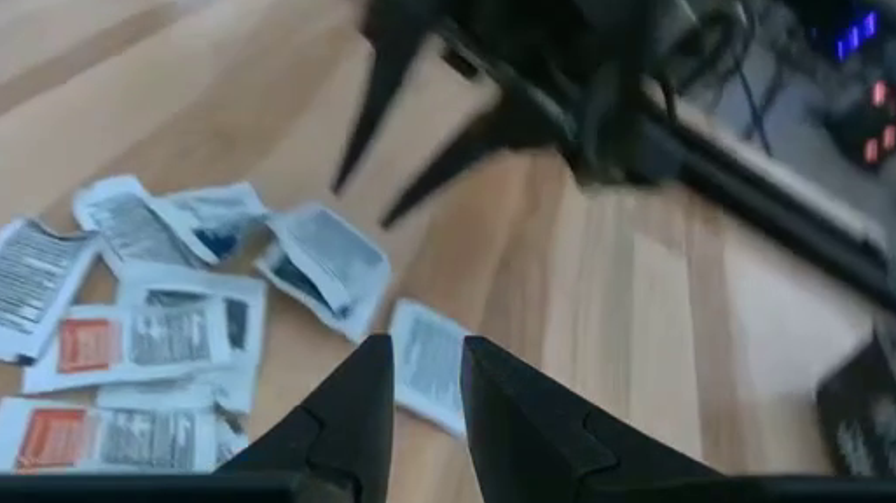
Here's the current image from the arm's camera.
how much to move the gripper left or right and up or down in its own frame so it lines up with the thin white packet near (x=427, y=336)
1.2 centimeters right; 6.2 centimeters down
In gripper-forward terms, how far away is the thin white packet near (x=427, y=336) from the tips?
12.4 centimeters
